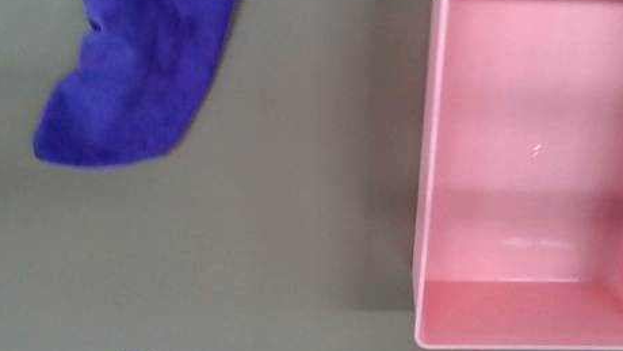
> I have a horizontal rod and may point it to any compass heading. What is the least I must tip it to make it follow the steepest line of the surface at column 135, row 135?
about 13 degrees
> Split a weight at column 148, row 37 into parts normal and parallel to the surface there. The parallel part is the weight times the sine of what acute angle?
about 43 degrees
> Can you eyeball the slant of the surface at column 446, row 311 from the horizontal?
about 88 degrees
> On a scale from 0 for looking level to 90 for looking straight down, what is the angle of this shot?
about 69 degrees
